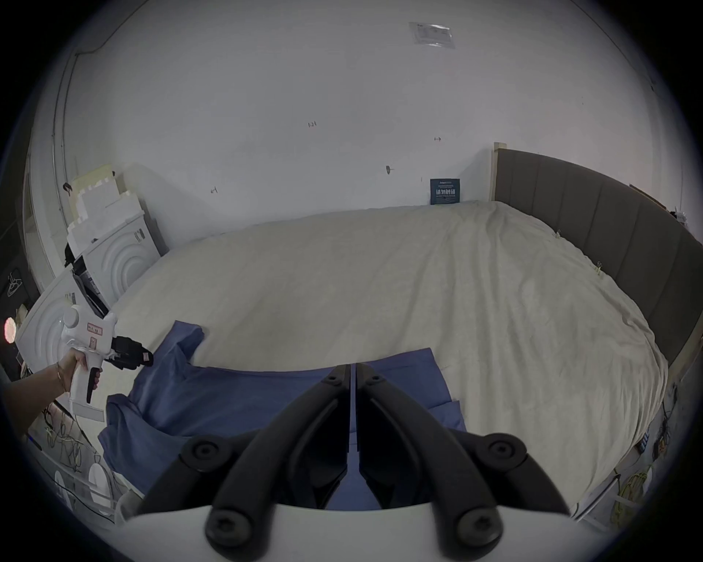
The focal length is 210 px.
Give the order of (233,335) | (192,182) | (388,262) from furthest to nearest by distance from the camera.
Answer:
1. (192,182)
2. (388,262)
3. (233,335)

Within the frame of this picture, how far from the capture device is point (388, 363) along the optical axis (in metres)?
0.296

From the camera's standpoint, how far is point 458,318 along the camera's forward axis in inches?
13.43

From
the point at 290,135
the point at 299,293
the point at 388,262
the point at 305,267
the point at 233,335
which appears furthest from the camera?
the point at 290,135

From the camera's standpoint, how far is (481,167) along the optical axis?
88.6 centimetres

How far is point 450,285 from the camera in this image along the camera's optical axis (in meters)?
0.412

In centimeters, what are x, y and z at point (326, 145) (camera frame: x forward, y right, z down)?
(86.6, -11.9, -65.9)

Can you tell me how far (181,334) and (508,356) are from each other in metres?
0.646

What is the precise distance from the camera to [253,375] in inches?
11.87

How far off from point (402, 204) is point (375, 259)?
0.644m

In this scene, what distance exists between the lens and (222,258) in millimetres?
710

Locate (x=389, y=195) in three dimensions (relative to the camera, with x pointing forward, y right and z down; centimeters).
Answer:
(101.2, 20.0, -44.5)

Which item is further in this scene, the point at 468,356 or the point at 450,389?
the point at 468,356

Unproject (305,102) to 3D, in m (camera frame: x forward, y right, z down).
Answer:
(0.734, -0.216, -0.849)

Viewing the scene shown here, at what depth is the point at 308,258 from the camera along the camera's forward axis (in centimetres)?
59.8

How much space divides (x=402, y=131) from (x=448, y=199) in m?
0.441

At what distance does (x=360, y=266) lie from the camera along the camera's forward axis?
520mm

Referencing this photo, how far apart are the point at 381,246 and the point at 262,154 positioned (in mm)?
817

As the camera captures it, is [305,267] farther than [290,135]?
No

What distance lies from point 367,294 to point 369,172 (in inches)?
30.33

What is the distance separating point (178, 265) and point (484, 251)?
1192 millimetres

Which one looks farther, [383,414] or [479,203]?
[479,203]

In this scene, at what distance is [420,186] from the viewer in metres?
0.978
